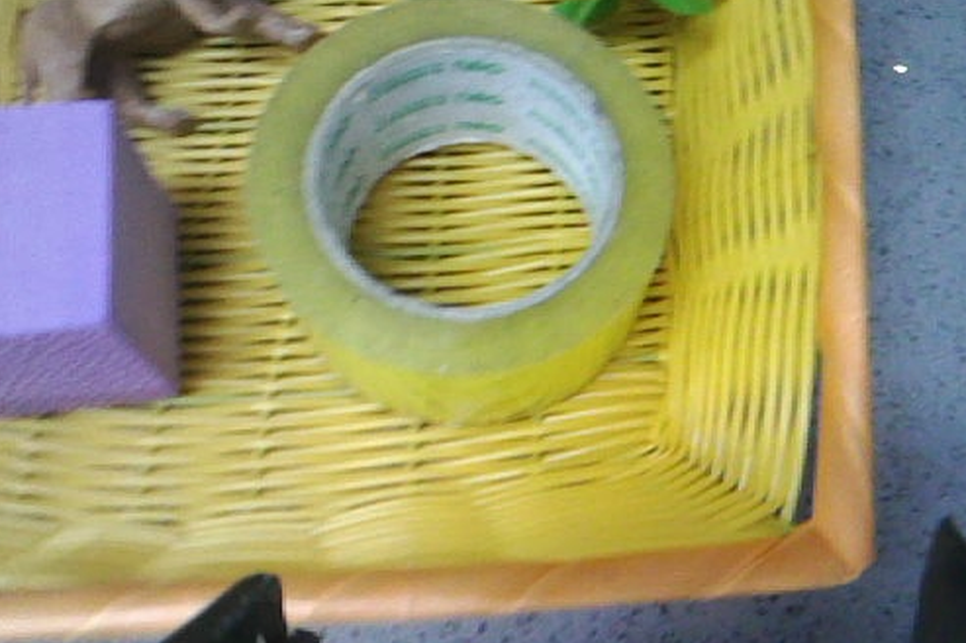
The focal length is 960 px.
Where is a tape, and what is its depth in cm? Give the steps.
Position in the image: (424, 73)
Opposite edges: (350, 21), (589, 380)
Apparent span = sqrt((589 - 350)^2 + (380 - 21)^2) = 431 px
Real span: about 12.0 cm
Distance = focal length * real span / apparent span = 960 * 12.0 / 431 = 26.7 cm
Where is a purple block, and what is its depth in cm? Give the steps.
Position in the image: (71, 220)
Opposite edges: (73, 102), (73, 406)
Apparent span = 406 - 102 = 304 px
Real span: about 8.0 cm
Distance = focal length * real span / apparent span = 960 * 8.0 / 304 = 25.3 cm
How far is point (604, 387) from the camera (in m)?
0.288
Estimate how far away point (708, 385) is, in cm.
27.3
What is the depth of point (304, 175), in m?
0.254
